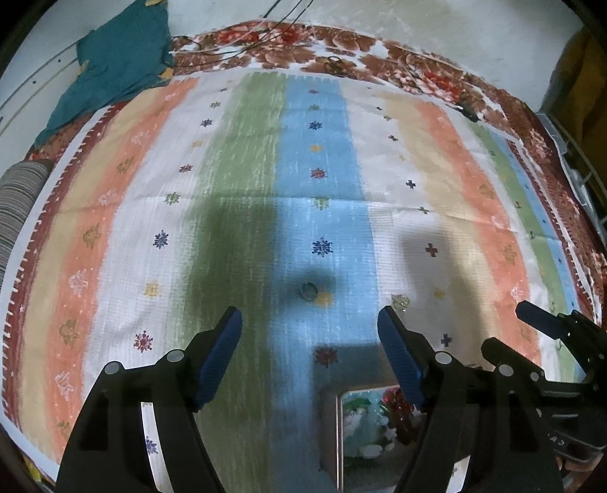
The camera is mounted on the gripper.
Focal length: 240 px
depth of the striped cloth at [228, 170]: 30 cm
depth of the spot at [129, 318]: 19 cm
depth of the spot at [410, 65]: 54 cm
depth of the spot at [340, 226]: 27 cm
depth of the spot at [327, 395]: 19 cm
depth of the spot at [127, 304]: 20 cm
